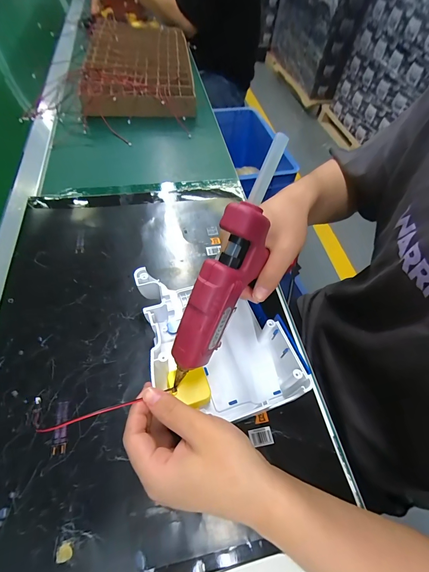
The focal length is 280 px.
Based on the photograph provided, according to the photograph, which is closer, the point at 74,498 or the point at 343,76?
the point at 74,498

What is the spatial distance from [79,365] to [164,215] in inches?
10.28

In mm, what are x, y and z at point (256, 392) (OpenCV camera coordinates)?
(45, 113, 293)

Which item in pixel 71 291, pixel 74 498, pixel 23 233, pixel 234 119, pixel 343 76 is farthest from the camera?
pixel 343 76

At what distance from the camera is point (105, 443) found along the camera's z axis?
270 millimetres

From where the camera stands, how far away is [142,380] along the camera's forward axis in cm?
30.6

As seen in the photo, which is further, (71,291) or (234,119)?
(234,119)

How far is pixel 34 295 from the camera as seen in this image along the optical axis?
0.355 metres

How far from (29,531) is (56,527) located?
0.071 feet

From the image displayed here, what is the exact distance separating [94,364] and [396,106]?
2.000m

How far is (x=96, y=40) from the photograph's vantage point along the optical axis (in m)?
0.703

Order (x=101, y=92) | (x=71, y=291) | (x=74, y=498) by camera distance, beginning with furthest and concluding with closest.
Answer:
1. (x=101, y=92)
2. (x=71, y=291)
3. (x=74, y=498)

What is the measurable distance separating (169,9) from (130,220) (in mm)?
861

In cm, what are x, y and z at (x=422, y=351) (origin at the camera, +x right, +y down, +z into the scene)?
(17.8, 5.6, 23.7)

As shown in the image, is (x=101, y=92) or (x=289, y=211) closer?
(x=289, y=211)

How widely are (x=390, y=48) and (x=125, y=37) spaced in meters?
1.581

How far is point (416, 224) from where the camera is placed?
0.251m

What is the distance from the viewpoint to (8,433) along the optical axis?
0.269 metres

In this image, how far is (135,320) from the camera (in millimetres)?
349

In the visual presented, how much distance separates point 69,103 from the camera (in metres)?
0.615

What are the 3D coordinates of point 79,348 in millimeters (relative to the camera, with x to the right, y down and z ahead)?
(-158, 72, 322)

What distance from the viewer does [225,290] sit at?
220 mm

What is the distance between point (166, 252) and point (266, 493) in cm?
31.5
